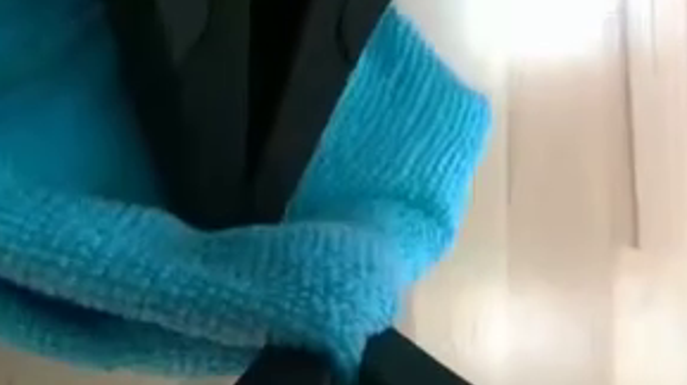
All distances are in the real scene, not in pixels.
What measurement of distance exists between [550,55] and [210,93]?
140 mm

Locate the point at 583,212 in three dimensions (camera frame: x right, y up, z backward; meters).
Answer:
(0.066, -0.006, -0.219)

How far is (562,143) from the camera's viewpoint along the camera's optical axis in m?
0.22

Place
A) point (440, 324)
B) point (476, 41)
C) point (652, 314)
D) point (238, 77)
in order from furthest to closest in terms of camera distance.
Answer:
point (652, 314), point (476, 41), point (440, 324), point (238, 77)

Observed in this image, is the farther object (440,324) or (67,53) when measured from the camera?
(440,324)

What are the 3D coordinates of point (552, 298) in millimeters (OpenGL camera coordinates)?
(54, -28, -205)

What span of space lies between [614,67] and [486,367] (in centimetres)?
10.6

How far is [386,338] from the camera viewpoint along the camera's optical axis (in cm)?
9.5

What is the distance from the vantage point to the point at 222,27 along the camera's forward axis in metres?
0.10

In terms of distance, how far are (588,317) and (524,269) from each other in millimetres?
28

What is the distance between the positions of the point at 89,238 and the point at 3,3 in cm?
4.6

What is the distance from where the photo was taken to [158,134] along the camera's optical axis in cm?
11.1

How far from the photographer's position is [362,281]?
9.7 cm

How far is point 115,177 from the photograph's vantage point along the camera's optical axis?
11.2cm

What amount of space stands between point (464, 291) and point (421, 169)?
0.06 m

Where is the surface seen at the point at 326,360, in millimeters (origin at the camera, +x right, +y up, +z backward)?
(-2, -19, -87)

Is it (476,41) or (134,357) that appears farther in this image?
(476,41)

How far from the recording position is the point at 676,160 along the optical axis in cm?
25.3

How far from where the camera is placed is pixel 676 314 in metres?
0.24

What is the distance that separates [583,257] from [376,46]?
103mm

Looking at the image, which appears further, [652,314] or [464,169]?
[652,314]

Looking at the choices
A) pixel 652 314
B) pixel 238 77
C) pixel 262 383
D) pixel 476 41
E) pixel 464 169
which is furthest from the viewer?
pixel 652 314

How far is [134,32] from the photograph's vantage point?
0.338 ft
